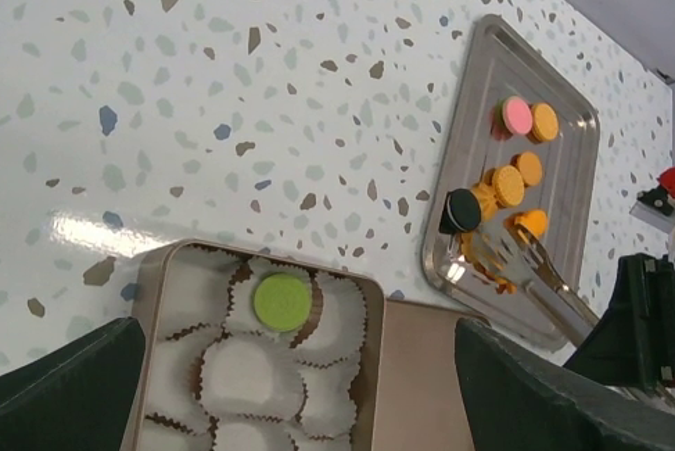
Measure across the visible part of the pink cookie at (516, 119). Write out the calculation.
Physical span ~ 4.4 cm
Edges: (516, 97), (516, 133)
Span in pixels = 133 - 97 = 36 px
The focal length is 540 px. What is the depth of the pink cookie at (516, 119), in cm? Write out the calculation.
Distance from the camera = focal length * physical span / span in pixels = 540 * 4.4 / 36 = 66.0 cm
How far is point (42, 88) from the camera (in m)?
0.363
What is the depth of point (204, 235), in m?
0.417
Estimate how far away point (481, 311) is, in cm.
57.8
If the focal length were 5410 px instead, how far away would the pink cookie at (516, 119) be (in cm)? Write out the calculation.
Distance from the camera = focal length * physical span / span in pixels = 5410 * 4.4 / 36 = 661.2 cm
